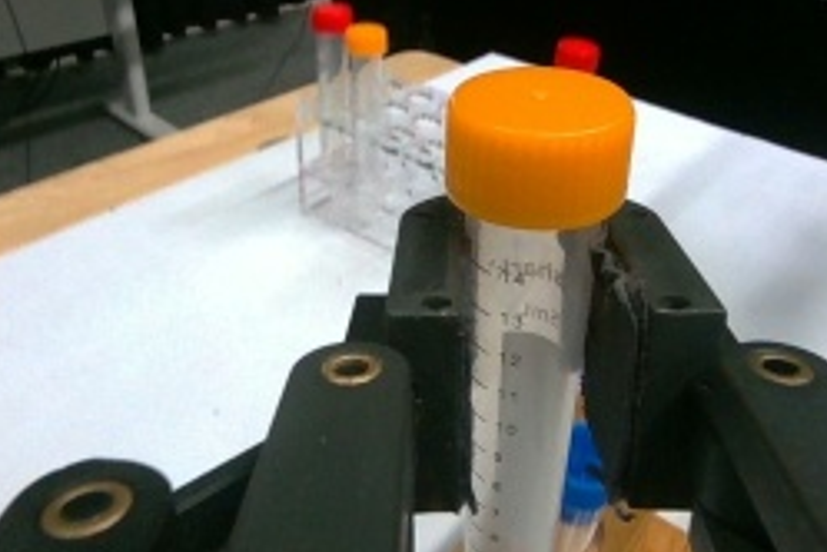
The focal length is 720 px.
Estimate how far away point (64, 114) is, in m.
1.881
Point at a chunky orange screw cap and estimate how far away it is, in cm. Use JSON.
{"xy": [539, 121], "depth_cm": 7.5}
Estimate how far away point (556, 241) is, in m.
0.081
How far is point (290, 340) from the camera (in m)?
0.352
